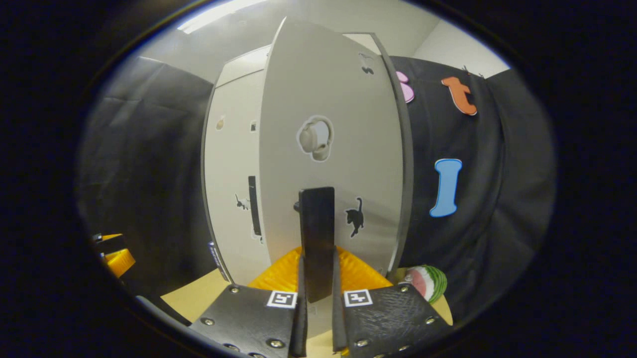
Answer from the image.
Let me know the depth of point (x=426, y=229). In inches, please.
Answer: 25.4 in
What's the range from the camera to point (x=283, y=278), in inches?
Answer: 3.3 in
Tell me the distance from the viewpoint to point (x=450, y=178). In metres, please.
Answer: 0.563 m
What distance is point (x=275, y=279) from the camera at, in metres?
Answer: 0.082 m
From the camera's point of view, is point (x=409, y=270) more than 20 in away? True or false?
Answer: True
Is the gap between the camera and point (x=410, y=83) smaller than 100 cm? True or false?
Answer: True
